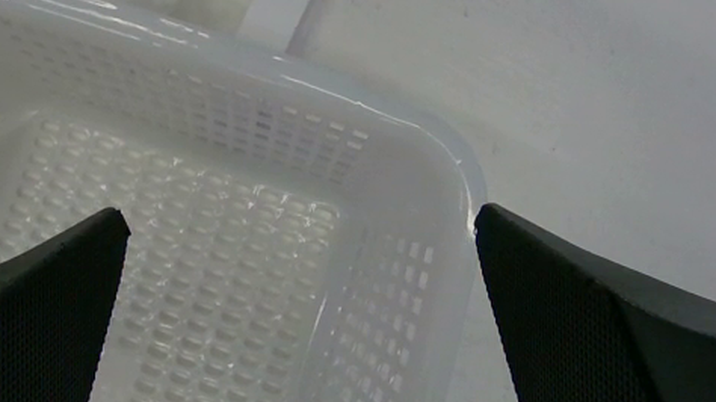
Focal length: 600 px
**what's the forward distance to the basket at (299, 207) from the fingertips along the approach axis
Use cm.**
Around 9.5 centimeters

